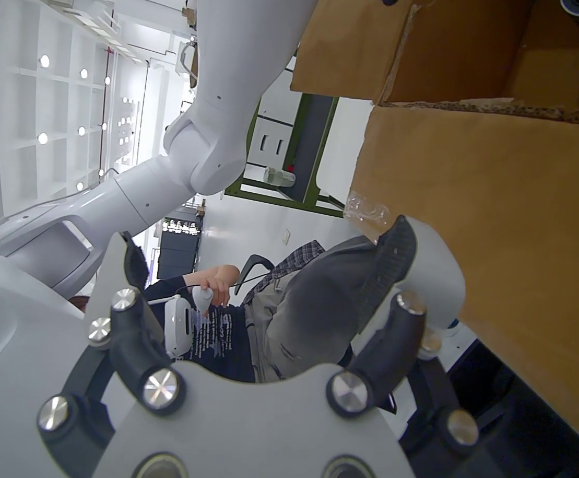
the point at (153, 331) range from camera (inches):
3.0
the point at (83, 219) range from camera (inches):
11.6
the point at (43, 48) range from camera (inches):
143.2
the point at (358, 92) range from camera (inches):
9.9
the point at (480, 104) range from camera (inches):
6.2
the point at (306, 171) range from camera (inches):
42.4
